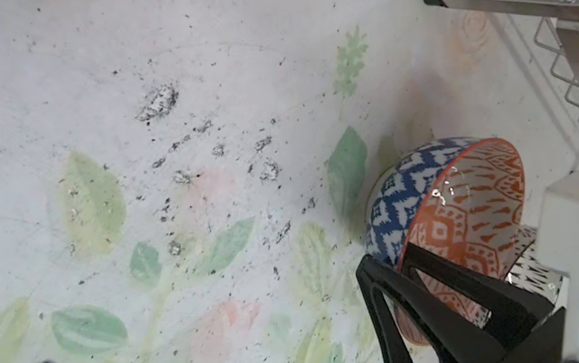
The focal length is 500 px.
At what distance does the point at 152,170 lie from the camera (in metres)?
0.21

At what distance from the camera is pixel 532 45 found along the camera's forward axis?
36.7 centimetres

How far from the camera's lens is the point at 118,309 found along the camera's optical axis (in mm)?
230

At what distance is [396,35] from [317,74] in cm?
5.8

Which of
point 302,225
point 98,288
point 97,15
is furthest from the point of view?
point 302,225

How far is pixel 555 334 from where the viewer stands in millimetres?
213

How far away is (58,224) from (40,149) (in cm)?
3.0

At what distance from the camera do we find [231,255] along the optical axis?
0.26m

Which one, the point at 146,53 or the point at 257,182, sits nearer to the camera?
the point at 146,53

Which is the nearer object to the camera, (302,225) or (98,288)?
(98,288)

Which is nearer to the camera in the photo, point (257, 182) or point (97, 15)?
point (97, 15)

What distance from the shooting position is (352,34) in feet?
0.83

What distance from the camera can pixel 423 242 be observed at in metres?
0.34

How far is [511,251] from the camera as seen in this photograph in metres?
0.33

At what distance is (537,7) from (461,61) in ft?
0.30

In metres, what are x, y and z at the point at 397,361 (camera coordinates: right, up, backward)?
(0.051, -0.077, -0.247)

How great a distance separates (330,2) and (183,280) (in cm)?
14.3

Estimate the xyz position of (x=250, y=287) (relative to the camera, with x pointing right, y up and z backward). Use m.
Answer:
(-0.020, -0.050, -0.274)

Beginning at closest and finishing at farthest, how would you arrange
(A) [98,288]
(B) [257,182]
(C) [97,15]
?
(C) [97,15] → (A) [98,288] → (B) [257,182]

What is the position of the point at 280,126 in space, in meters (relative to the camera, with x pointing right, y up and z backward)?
(-0.004, 0.027, -0.246)

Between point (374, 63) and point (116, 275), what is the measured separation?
161 mm

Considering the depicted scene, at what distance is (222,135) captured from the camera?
228 mm

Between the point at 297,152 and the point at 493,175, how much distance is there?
12.9 cm
